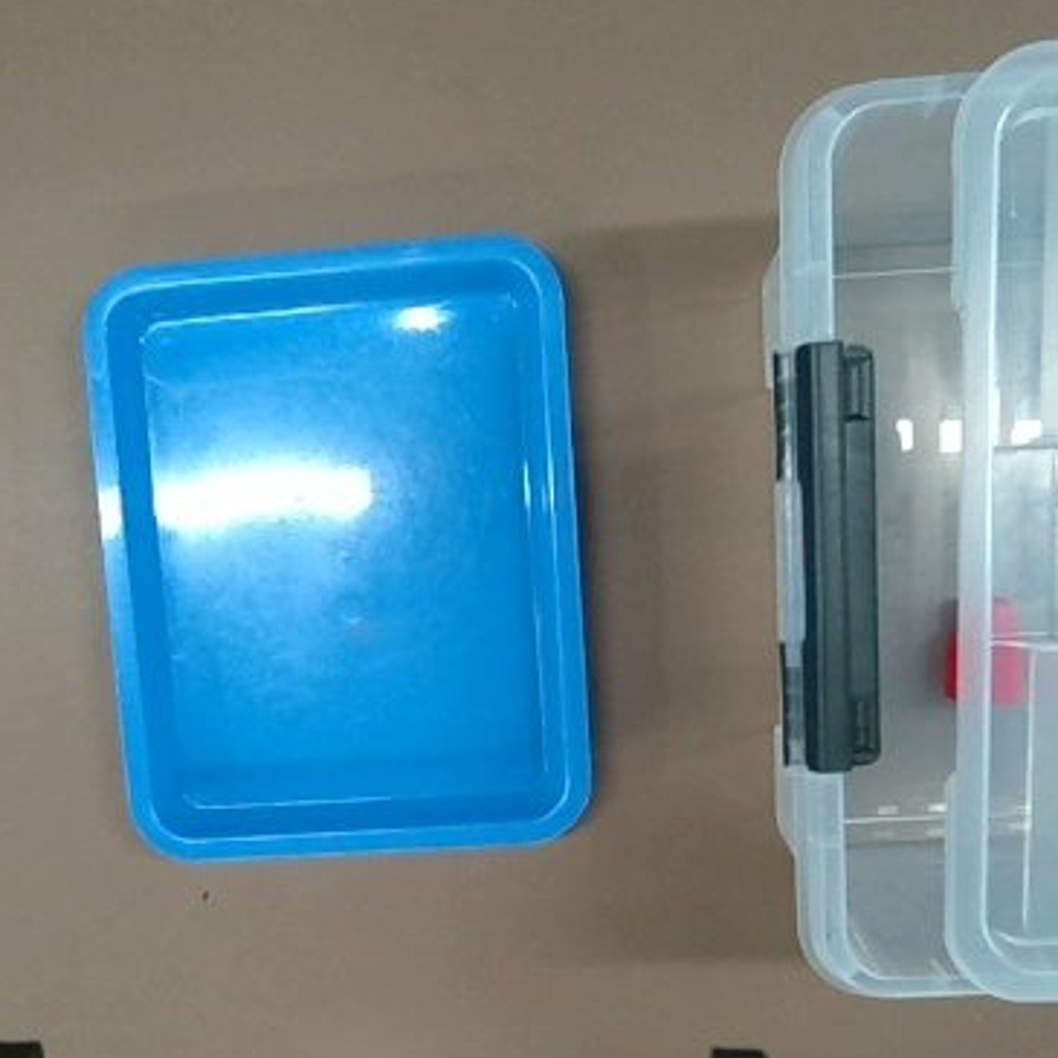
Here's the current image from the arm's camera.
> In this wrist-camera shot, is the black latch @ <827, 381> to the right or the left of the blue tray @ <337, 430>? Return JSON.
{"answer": "right"}
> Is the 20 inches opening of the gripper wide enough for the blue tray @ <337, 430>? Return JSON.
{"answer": true}
